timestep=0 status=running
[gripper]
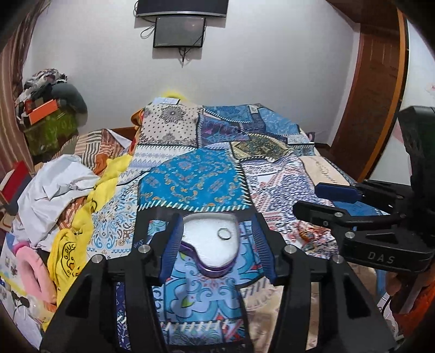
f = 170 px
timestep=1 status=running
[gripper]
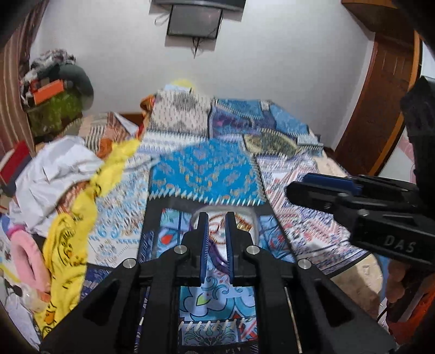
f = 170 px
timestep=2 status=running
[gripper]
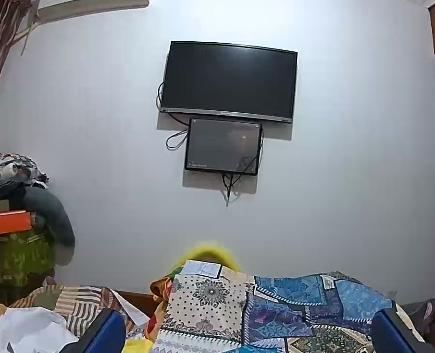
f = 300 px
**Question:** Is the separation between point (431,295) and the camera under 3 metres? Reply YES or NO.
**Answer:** YES.

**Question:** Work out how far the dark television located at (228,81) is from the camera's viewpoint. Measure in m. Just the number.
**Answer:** 1.585

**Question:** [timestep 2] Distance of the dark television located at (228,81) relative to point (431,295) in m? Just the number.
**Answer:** 2.035

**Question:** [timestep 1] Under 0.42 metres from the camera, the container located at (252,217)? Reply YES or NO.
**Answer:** YES.

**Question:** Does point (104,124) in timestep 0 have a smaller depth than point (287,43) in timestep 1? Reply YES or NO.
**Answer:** NO.

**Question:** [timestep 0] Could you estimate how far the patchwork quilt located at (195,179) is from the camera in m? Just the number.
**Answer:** 0.353

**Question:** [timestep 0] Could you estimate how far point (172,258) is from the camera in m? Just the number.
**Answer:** 0.084

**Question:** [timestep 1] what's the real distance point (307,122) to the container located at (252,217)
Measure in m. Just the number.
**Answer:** 1.903

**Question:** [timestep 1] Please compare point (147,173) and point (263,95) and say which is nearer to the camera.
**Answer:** point (147,173)

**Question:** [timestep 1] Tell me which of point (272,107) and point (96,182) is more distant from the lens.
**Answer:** point (272,107)

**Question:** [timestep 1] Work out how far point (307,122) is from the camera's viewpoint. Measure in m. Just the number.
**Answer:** 1.702

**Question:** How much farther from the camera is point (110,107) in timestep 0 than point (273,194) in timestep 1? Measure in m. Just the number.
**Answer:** 0.893

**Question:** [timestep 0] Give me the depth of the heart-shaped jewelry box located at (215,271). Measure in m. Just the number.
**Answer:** 0.185

